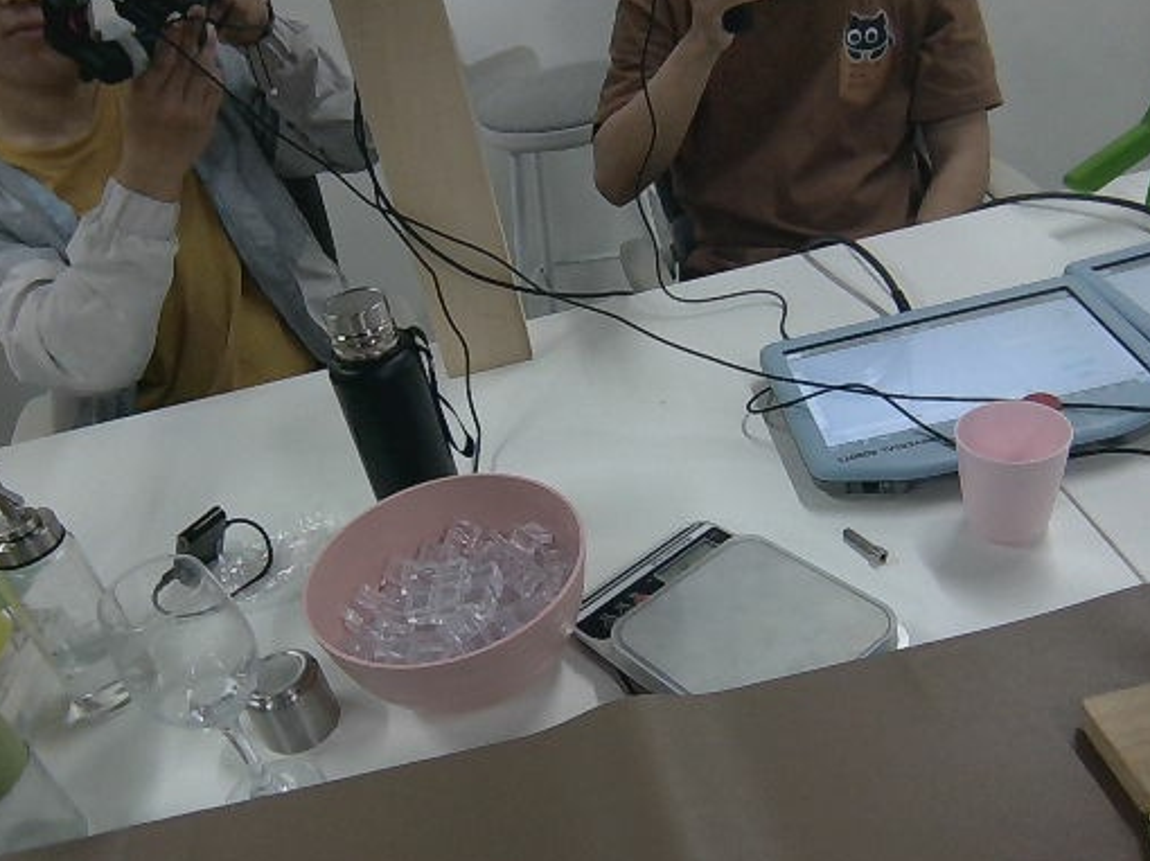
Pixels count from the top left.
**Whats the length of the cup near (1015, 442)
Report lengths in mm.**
Approximately 103 mm

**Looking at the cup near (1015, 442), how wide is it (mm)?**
Approximately 66 mm

